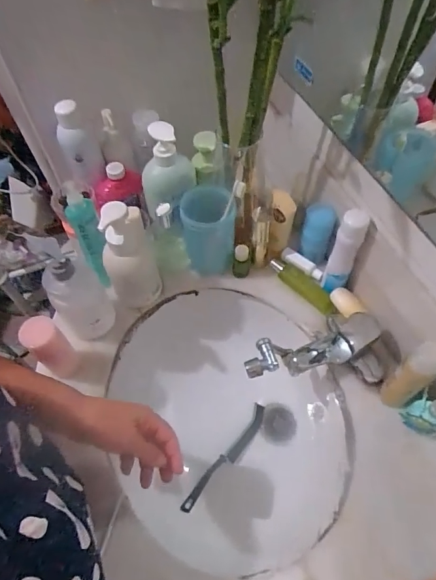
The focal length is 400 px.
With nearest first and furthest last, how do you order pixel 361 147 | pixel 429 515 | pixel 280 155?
pixel 429 515
pixel 361 147
pixel 280 155

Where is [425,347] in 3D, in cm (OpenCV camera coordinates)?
(25.1, 6.9, 48.3)

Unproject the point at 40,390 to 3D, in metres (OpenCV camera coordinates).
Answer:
(-0.195, 0.111, 0.439)

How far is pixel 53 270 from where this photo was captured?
533 millimetres

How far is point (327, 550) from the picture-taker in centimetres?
48.9

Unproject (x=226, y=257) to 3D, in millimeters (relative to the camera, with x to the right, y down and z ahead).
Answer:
(14, -55, 680)

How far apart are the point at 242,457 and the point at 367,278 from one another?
373 mm

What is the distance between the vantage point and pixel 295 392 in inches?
29.26

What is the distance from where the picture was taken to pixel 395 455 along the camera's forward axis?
544 millimetres

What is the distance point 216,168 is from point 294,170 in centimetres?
22.3

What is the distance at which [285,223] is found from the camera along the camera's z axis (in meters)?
0.647

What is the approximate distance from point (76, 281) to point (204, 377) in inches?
12.53

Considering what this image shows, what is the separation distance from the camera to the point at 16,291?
4.148ft

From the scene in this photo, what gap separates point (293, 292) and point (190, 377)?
25.8 cm

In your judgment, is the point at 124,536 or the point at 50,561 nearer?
the point at 50,561

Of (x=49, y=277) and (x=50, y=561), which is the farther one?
(x=49, y=277)

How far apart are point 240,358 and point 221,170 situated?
0.351 metres

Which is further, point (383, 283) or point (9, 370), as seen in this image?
point (383, 283)

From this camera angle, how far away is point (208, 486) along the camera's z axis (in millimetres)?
641

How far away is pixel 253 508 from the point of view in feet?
2.063

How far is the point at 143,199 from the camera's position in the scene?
694 millimetres

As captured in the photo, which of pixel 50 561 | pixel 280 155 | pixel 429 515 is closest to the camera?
pixel 50 561

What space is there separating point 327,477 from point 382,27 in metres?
0.669
